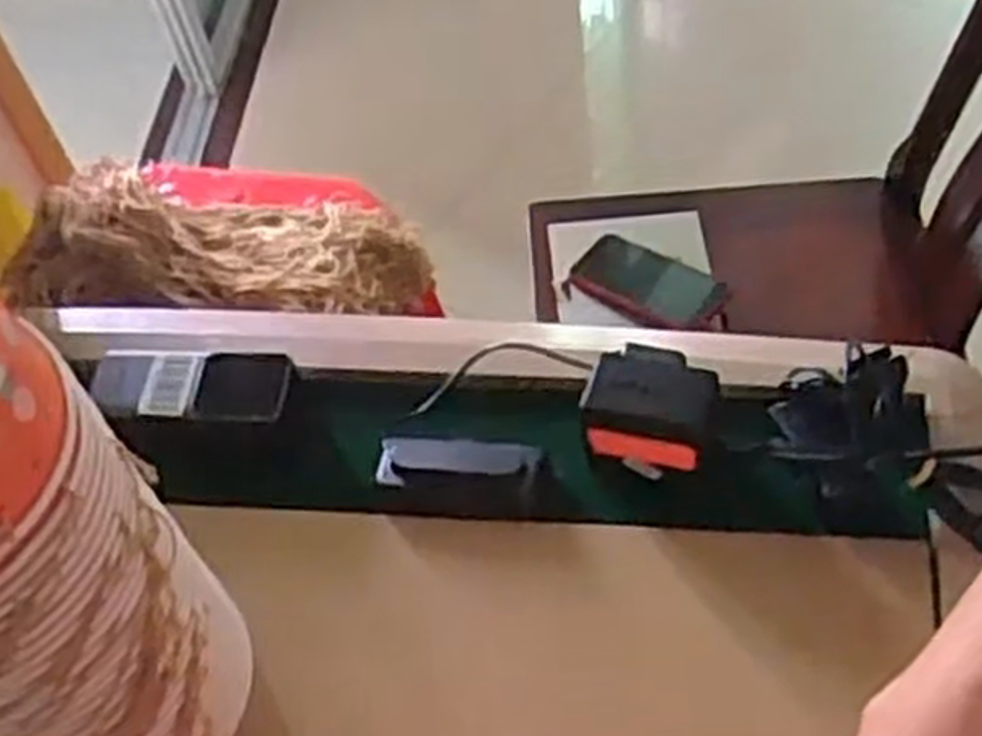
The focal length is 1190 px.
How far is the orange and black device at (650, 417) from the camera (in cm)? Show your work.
Endpoints: (580, 408), (717, 408)
True size ≈ 8.3 cm
Apparent size = 717 − 580 = 137 px
Distance = focal length × true size / apparent size = 1190 × 8.3 / 137 = 72.1 cm
